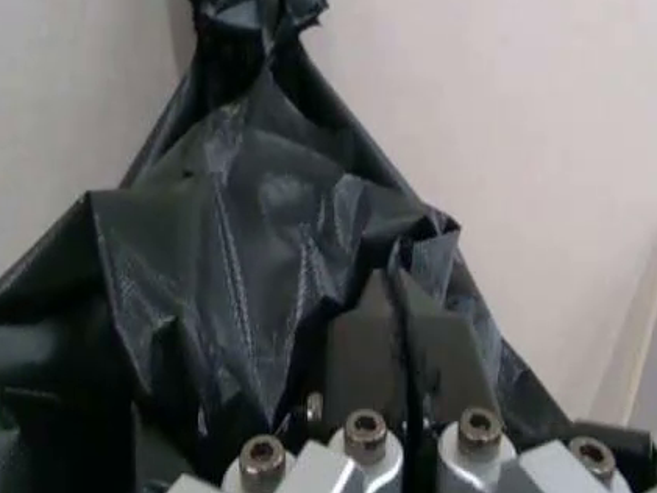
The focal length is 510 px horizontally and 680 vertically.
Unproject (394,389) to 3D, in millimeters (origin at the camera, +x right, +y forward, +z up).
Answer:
(14, 103, -22)

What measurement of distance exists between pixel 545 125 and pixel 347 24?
0.233 m

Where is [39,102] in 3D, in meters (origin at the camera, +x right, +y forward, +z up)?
(-0.139, 0.252, 0.052)

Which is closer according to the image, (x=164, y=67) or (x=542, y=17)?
(x=164, y=67)

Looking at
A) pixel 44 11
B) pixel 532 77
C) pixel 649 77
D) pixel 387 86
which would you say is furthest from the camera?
pixel 649 77

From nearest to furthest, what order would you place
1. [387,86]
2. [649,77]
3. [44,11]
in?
1. [44,11]
2. [387,86]
3. [649,77]

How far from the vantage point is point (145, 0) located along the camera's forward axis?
10.58 inches

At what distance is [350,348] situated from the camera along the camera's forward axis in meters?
0.115

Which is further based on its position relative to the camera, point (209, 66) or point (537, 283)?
point (537, 283)

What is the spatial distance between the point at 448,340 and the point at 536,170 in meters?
0.406

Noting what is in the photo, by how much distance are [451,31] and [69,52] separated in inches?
10.28

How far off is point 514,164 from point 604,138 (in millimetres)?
142

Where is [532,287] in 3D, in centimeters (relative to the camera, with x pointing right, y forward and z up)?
(21.6, 51.9, -3.3)

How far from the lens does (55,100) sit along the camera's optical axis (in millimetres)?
256

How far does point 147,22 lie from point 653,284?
26.70 inches

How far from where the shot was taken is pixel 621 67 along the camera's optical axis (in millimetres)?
512

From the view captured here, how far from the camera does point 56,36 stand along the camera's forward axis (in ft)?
0.823

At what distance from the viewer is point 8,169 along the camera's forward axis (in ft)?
0.824

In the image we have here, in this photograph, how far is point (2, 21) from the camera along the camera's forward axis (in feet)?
0.782

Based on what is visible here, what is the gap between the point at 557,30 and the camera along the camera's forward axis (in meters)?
0.449

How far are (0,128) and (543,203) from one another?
448 millimetres

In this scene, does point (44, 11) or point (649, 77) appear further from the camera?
point (649, 77)

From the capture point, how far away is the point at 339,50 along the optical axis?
34.0cm
